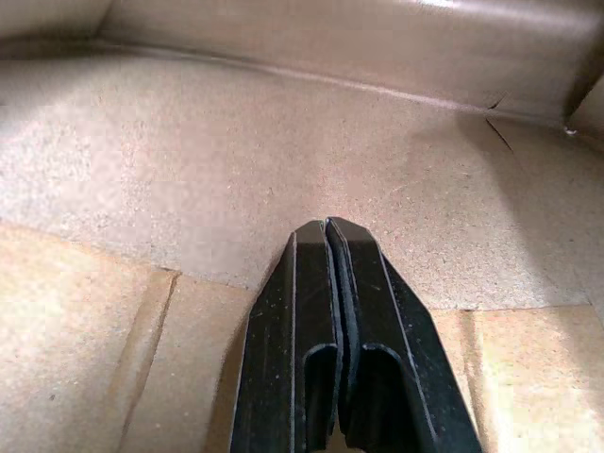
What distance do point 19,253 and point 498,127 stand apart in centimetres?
16.1

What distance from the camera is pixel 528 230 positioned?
113mm

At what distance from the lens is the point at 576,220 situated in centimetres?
11.8

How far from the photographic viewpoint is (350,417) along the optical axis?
65mm

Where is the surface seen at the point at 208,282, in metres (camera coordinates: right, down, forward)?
(-0.022, 0.014, 0.091)

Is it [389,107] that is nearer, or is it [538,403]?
[538,403]

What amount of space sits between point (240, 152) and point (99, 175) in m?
0.042

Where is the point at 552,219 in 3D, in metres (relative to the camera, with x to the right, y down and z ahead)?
(0.080, -0.002, 0.117)

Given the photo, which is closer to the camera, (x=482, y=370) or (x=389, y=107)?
(x=482, y=370)

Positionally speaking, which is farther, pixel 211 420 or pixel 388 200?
pixel 388 200

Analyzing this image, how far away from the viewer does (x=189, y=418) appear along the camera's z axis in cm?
7.1

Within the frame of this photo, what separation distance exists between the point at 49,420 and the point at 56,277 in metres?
0.031

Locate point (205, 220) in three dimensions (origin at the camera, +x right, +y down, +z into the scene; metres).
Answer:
(-0.025, -0.001, 0.102)

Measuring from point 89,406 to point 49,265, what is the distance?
0.035 m

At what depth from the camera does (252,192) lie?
0.111m

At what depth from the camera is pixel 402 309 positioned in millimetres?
65

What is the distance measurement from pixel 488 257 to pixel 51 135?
135 mm

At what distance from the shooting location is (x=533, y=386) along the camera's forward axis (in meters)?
0.082

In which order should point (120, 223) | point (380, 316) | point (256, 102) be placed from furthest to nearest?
point (256, 102) > point (120, 223) > point (380, 316)

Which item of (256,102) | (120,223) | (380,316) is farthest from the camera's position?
(256,102)

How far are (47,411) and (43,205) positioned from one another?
5.3 cm

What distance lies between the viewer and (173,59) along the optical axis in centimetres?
14.8

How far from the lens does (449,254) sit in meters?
0.105
